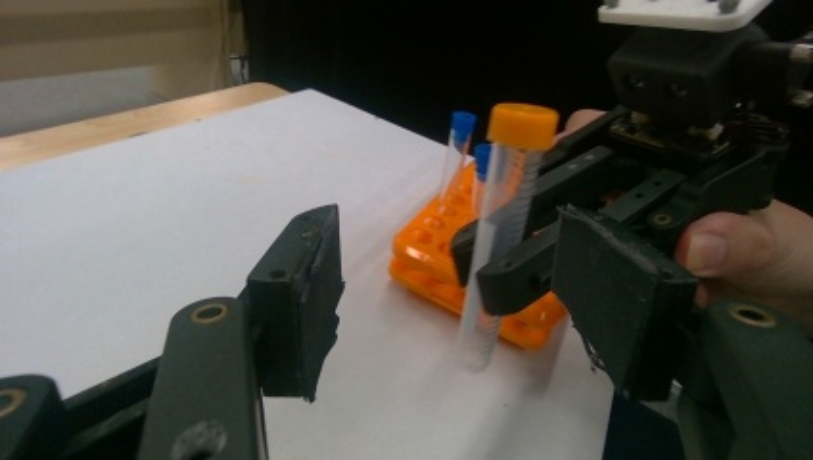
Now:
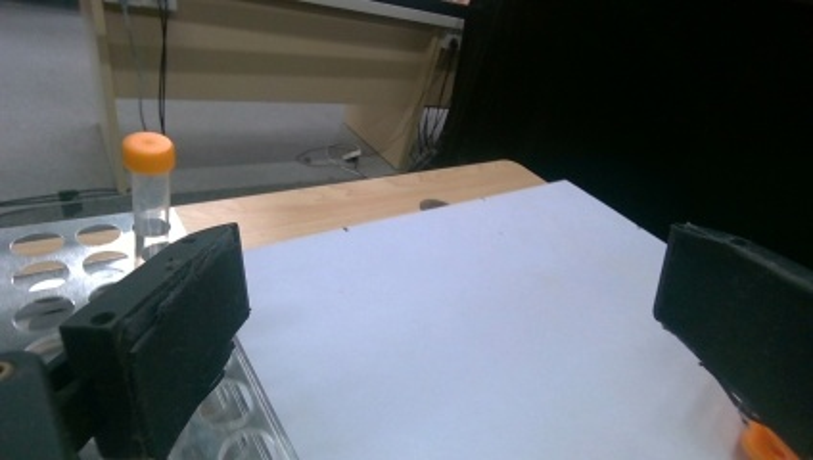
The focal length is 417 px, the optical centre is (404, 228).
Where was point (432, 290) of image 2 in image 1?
[92, 215]
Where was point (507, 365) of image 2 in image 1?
[162, 263]
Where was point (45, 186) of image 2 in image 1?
out of view
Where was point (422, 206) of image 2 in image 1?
[128, 140]
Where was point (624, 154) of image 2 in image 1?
[416, 63]
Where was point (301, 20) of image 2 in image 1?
out of view
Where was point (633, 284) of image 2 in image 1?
[347, 166]
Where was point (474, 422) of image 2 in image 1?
[96, 322]
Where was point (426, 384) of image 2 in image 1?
[44, 302]
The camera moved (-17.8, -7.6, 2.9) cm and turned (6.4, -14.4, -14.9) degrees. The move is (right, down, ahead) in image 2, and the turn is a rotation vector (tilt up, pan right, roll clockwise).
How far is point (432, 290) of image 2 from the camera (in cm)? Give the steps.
In image 1: (92, 215)
Lens distortion: small
Corrected for the turn = (92, 215) rotated by (-6.4, 14.4, 14.9) degrees = (238, 203)
Shift in x = 238 − 432 = -194 px
Pixels from centre = 238 − 404 = -166 px
Depth = (focal length × move right − pixels from centre × move ahead) ÷ shift = (417 × (-17.8) − (-166) × 2.9) ÷ (-194) = (-7422.6 − (-481.4)) ÷ (-194) = -6941.2 ÷ (-194) = 35.8 cm
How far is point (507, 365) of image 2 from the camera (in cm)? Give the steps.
In image 1: (162, 263)
Lens distortion: small
Corrected for the turn = (162, 263) rotated by (-6.4, 14.4, 14.9) degrees = (278, 259)
Shift in x = 278 − 507 = -229 px
Pixels from centre = 278 − 404 = -126 px
Depth = (focal length × move right − pixels from centre × move ahead) ÷ shift = (417 × (-17.8) − (-126) × 2.9) ÷ (-229) = (-7422.6 − (-365.4)) ÷ (-229) = -7057.2 ÷ (-229) = 30.8 cm
